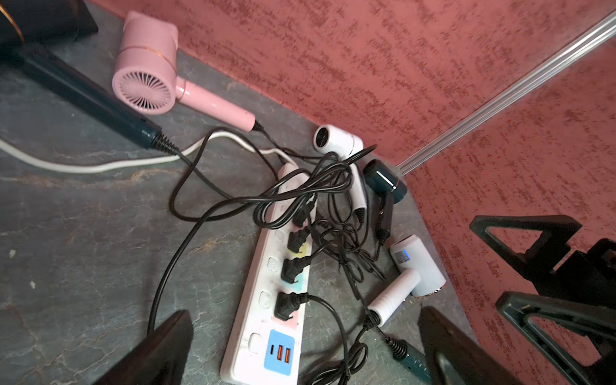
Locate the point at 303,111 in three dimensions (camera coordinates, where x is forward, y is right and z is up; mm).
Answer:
(630, -14, 207)

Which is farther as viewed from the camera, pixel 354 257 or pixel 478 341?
pixel 478 341

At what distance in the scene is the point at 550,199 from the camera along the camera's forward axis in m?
0.626

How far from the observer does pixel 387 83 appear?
60.3 centimetres

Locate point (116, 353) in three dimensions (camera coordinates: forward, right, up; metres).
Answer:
(0.196, -0.161, -0.126)

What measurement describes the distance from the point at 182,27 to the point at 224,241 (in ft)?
1.260

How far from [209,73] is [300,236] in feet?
1.154

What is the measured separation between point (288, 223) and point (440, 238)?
2.220 ft

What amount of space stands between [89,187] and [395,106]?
0.685 metres

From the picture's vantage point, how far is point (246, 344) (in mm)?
237

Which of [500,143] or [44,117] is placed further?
[500,143]

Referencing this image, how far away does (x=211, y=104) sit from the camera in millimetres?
359

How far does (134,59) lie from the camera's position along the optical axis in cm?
27.1

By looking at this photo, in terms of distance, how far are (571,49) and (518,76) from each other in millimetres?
113

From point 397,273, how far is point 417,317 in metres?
0.089

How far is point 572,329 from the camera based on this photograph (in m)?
0.139

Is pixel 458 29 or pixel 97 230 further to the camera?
pixel 458 29

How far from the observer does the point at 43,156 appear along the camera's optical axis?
0.734 feet

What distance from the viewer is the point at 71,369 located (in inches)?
6.96

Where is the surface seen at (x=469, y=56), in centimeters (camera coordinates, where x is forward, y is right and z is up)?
(58.9, 40.8, 32.3)

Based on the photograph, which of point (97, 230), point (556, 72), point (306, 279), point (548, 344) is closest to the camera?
point (548, 344)

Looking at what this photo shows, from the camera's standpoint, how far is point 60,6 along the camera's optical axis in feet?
0.819

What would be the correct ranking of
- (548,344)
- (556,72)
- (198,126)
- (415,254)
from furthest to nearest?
1. (556,72)
2. (415,254)
3. (198,126)
4. (548,344)
